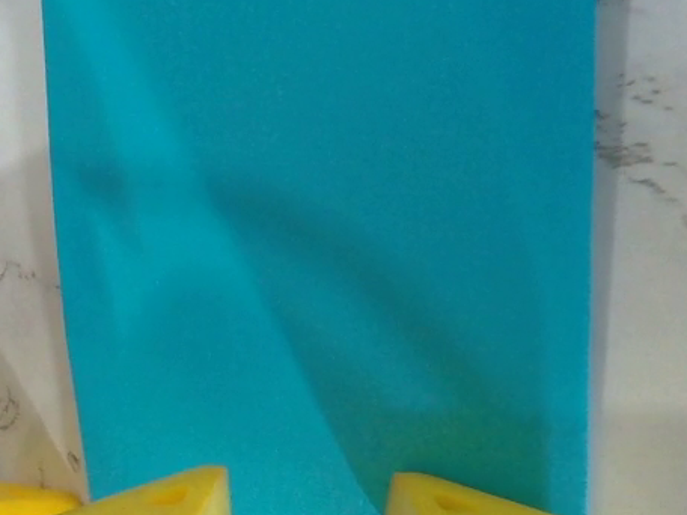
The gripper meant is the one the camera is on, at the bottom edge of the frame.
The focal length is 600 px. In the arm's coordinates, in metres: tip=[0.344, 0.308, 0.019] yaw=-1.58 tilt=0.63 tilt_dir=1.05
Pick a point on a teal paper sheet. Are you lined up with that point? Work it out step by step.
Teal paper sheet: pixel (321, 107)
Going straight down, the gripper lands at: (332, 484)
Error right in the image ≈ -0.001 m
Error up in the image ≈ 0.061 m
Image right, in the arm's axes = (cos(yaw), sin(yaw)) = (cos(-1.58), sin(-1.58)) = (-0.009, -1.000)
Image up, in the arm's axes = (-sin(yaw), cos(yaw)) = (1.000, -0.009)
Move = error right × image right + error up × image up = -0.001 × (-0.009, -1.000) + 0.061 × (1.000, -0.009) = (0.061, 0.000) m
New position = tip + move = (0.344, 0.308) + (0.061, 0.000) = (0.405, 0.308) m
Length of the move = √(0.061² + 0.000²) = 0.061 m
Lined up (within 0.02 m)? 0.061 ≥ 0.02, so no
